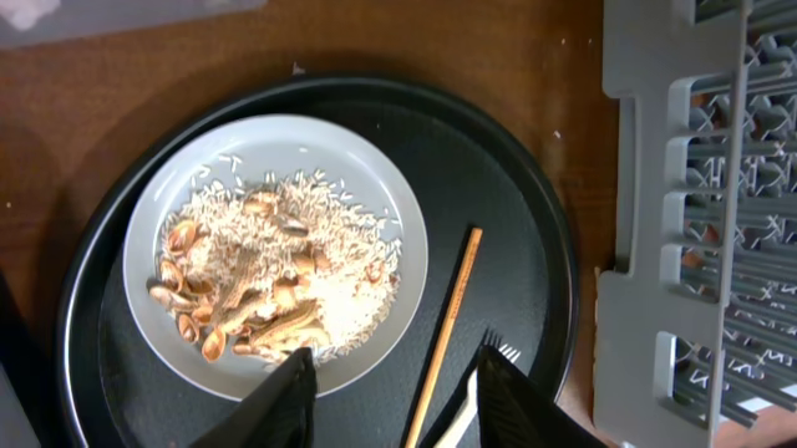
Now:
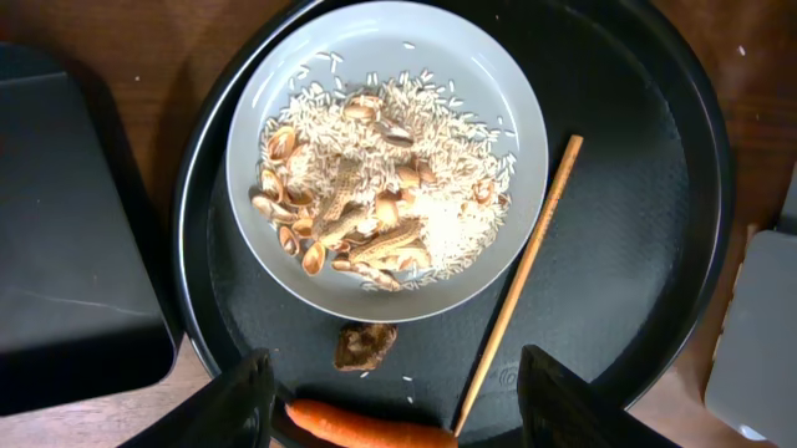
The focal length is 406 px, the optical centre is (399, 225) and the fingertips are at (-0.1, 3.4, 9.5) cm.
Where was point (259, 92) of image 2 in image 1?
[162, 187]
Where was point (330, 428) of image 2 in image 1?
out of view
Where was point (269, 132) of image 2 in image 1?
[170, 225]
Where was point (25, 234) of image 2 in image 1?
out of view
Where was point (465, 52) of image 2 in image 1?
[352, 155]
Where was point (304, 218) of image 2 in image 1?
[204, 305]
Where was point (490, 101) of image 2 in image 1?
[375, 194]
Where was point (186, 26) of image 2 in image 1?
[62, 154]
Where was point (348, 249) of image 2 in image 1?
[248, 333]
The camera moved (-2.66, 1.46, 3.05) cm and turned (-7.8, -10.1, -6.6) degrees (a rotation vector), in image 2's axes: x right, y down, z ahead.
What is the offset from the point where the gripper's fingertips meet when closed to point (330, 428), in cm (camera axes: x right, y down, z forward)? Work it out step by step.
In image 1: out of view, so can't triangulate
Depth ≈ 28.1 cm
Right of the camera ≈ -4.8 cm
Down from the camera ≈ 14.2 cm
From the fingertips = (right, down, depth) - fingertips = (-4.8, 14.2, 28.1) - (-0.1, 3.4, 9.5) = (-4.7, 10.8, 18.6) cm
Between the fingers? no
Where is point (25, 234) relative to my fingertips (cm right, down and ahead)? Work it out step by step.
In image 1: out of view, so can't triangulate
Depth ≈ 23.9 cm
Right of the camera ≈ -22.3 cm
Down from the camera ≈ 0.5 cm
From the fingertips = (right, down, depth) - fingertips = (-22.3, 0.5, 23.9) - (-0.1, 3.4, 9.5) = (-22.2, -2.9, 14.4) cm
Between the fingers? no
